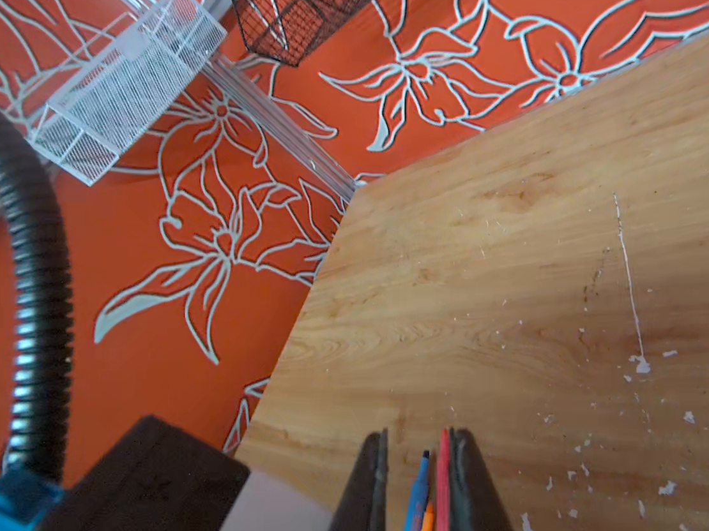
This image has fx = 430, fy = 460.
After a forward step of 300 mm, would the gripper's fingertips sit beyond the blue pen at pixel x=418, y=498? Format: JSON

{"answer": true}

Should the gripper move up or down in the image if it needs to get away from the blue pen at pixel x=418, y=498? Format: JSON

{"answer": "up"}

